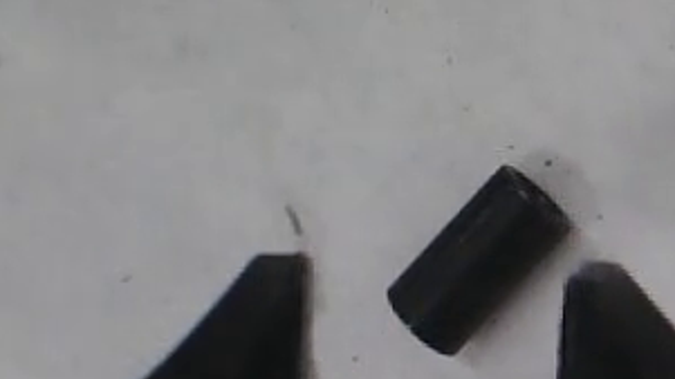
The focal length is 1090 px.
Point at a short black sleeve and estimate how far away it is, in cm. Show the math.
Location: (481, 259)
Edge pixels: (411, 330), (544, 191)
Apparent size = sqrt((544 - 411)^2 + (330 - 191)^2) = 192 px
Actual size ≈ 3.6 cm
Distance from the camera = focal length * actual size / apparent size = 1090 * 3.6 / 192 = 20.4 cm
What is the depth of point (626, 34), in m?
0.209
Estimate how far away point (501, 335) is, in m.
0.210
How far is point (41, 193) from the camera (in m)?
0.243
